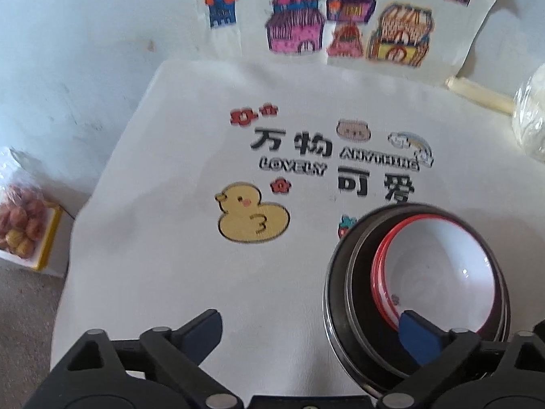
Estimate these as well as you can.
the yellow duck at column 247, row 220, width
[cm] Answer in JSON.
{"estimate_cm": 5.7}
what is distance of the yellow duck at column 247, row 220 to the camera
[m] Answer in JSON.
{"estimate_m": 0.259}
